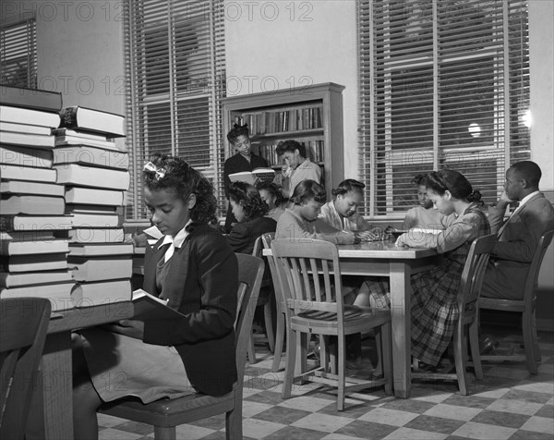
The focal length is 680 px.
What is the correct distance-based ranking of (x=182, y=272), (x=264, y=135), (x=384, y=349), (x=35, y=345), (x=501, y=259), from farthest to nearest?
(x=264, y=135)
(x=501, y=259)
(x=384, y=349)
(x=182, y=272)
(x=35, y=345)

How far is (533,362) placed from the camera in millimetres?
3973

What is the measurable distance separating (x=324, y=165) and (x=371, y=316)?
326 centimetres

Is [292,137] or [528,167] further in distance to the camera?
[292,137]

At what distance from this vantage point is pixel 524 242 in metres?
4.14

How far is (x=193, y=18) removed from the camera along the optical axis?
25.7ft

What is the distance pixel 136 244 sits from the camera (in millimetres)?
5414

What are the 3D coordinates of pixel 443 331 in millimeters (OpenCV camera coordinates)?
(906, 605, 3672)

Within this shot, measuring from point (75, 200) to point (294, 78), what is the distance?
5733 millimetres

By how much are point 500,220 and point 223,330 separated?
403 cm

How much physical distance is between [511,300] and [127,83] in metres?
5.90

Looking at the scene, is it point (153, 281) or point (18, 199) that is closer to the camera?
point (18, 199)

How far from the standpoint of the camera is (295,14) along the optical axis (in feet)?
22.8

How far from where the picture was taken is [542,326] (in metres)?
5.62

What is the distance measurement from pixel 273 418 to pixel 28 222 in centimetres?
216

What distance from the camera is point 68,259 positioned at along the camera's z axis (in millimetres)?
1409

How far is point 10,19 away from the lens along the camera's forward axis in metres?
9.41

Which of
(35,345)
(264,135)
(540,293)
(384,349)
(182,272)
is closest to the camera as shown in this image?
(35,345)

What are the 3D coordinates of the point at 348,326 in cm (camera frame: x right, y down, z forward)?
(35, 52, 332)

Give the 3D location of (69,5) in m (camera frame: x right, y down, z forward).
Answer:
(-2.71, -2.81, 8.83)

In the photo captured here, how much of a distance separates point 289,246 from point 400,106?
3.49 m

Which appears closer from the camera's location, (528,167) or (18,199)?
(18,199)

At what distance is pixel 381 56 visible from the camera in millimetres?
6504
